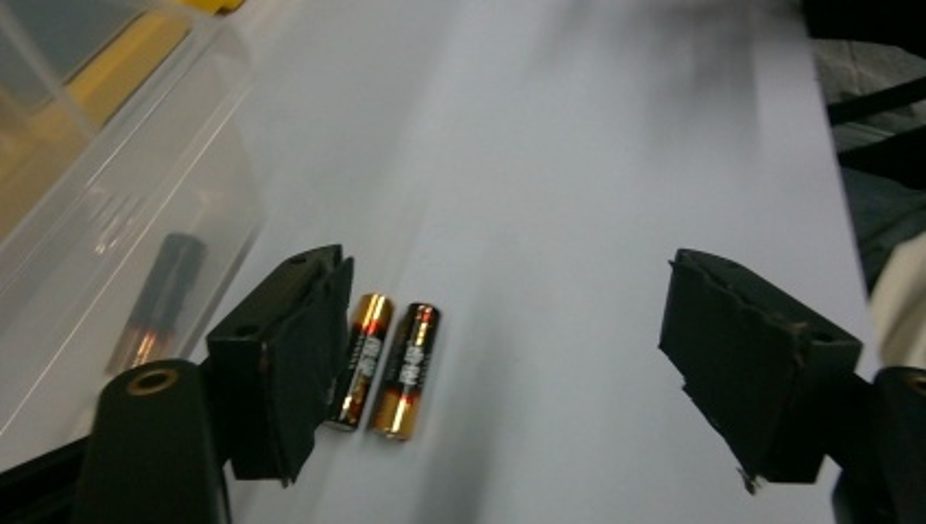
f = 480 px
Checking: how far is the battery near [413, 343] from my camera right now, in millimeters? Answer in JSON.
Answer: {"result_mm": 172}
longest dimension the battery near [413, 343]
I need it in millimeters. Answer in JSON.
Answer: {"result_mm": 49}
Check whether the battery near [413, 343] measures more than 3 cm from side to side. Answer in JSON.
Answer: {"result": false}
